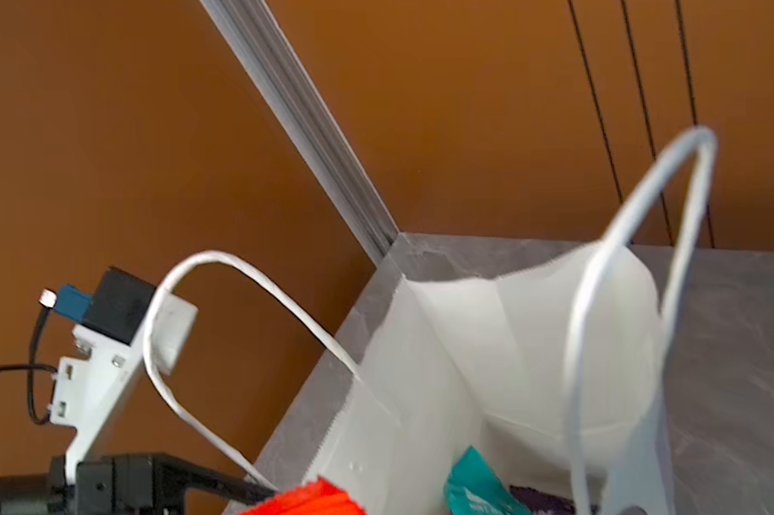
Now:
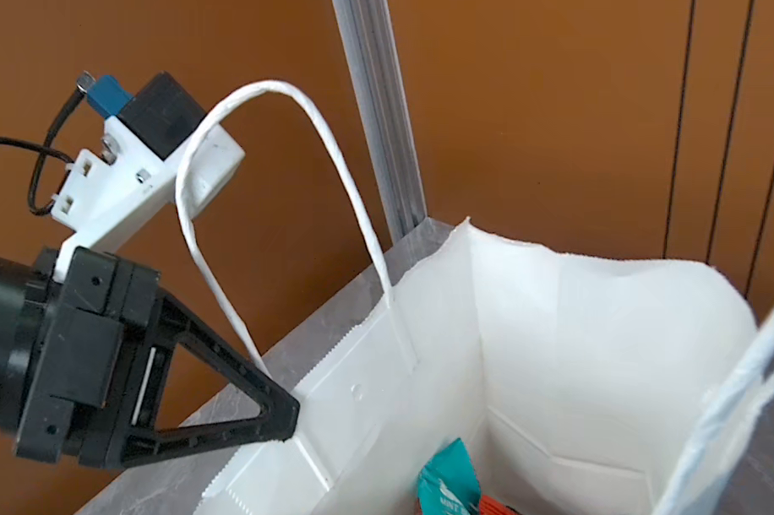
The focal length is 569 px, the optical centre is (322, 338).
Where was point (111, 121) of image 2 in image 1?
[77, 328]
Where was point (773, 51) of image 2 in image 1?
[651, 8]
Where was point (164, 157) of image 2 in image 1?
[128, 343]
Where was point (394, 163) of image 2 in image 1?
[352, 196]
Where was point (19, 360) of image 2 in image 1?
out of view
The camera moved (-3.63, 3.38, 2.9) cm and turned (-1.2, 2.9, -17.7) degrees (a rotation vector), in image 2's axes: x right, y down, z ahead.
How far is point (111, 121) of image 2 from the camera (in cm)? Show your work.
In image 1: (77, 328)
Lens distortion: small, but non-square pixels can throw off triangulation
Estimated depth ≈ 22.5 cm
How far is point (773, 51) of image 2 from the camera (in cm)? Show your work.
In image 1: (651, 8)
Lens distortion: small, but non-square pixels can throw off triangulation
Estimated depth ≈ 39.6 cm
